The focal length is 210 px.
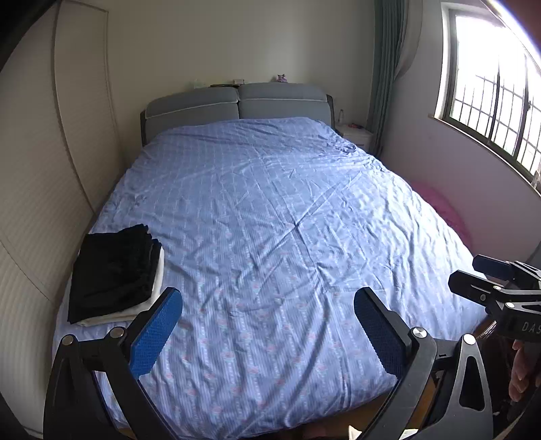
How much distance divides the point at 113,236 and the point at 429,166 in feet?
7.47

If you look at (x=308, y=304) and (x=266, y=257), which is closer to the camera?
(x=308, y=304)

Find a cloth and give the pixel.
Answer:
[156,290]

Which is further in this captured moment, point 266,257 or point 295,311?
point 266,257

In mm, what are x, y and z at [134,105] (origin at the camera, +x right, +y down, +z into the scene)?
(-1334, -1253, 1510)

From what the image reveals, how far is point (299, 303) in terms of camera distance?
510mm

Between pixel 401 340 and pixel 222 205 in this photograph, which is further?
pixel 222 205

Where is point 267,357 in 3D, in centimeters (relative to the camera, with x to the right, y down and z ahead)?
(-0.1, 28.5, 41.3)

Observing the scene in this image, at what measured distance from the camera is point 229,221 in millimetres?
723

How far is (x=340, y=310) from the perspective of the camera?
49.2cm

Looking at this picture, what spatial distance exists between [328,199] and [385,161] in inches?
70.44

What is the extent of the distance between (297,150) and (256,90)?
2.955 feet

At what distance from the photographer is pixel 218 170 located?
101.4cm

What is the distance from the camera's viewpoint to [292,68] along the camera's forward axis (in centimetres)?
167.1

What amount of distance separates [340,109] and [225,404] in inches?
104.96

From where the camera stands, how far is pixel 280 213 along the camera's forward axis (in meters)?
0.76

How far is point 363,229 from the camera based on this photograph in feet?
2.32

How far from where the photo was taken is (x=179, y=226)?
2.321ft
